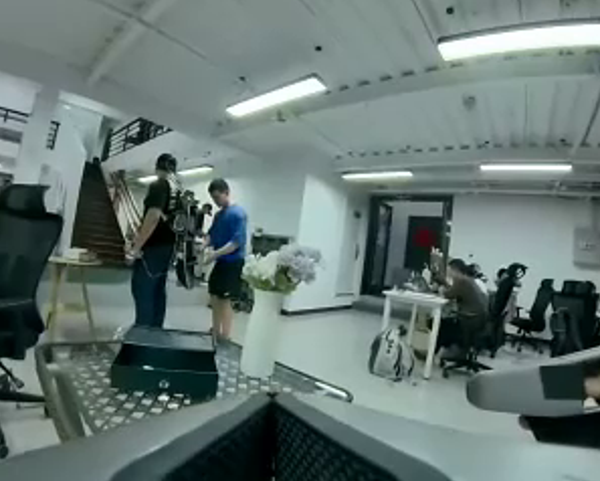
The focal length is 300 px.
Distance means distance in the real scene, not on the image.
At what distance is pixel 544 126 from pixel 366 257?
3.743 m

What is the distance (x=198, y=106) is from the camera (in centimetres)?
391.7

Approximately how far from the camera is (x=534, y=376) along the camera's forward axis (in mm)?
134

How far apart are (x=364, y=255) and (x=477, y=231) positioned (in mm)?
2170

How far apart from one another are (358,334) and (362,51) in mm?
3455

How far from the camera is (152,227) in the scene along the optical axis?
2.212m

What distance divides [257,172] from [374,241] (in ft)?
8.422

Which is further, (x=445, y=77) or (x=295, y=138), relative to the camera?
(x=295, y=138)

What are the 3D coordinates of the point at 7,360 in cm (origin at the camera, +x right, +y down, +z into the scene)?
(-198.0, 81.9, 145.7)

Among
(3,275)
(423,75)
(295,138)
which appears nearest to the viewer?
(3,275)

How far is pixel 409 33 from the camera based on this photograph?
2190 millimetres

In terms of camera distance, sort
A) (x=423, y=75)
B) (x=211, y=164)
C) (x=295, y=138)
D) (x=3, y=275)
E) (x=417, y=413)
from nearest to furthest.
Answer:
(x=3, y=275) → (x=417, y=413) → (x=423, y=75) → (x=295, y=138) → (x=211, y=164)

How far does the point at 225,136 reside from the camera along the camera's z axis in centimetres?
439.4

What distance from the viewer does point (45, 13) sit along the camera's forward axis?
188.0cm

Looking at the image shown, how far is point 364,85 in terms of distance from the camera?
3.055m

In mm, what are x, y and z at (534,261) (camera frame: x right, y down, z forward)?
(4109, 345, 4689)

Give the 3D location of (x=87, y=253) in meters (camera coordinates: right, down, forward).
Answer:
(-1.822, 0.106, 2.274)

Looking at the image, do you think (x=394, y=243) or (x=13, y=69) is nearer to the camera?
(x=13, y=69)

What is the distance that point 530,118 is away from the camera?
302.9 centimetres

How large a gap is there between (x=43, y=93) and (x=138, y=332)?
3716mm

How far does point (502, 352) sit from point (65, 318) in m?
5.507

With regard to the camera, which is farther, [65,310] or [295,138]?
[295,138]

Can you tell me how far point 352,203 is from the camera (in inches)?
234.38
